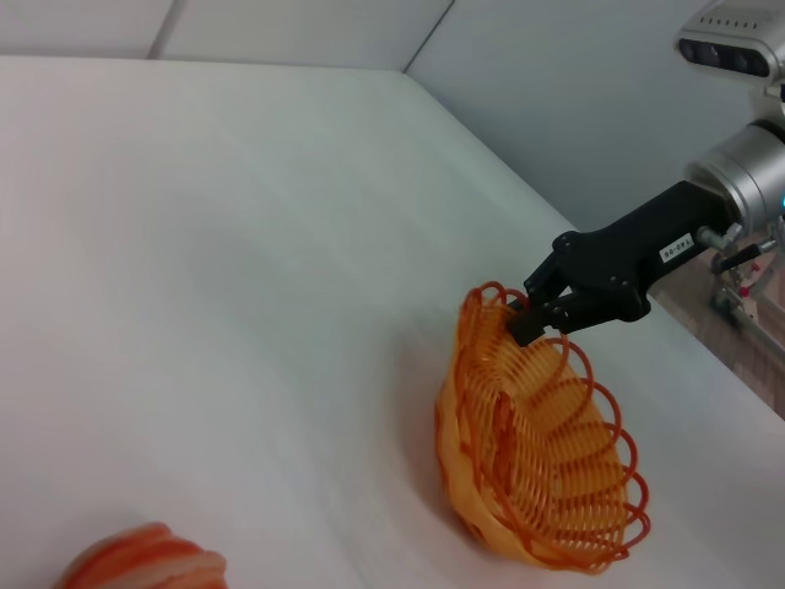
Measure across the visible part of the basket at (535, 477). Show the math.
Actual size: about 13.4 cm
Edges: (456, 336), (608, 566)
Size in pixels = sqrt((608 - 456)^2 + (566 - 336)^2) = 276 px
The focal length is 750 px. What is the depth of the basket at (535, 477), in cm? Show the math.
Distance from the camera = focal length * actual size / size in pixels = 750 * 13.4 / 276 = 36.4 cm
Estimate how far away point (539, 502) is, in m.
0.387
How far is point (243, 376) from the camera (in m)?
0.336
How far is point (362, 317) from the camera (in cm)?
42.7
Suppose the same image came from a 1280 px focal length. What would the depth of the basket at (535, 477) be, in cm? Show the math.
Distance from the camera = focal length * actual size / size in pixels = 1280 * 13.4 / 276 = 62.1 cm
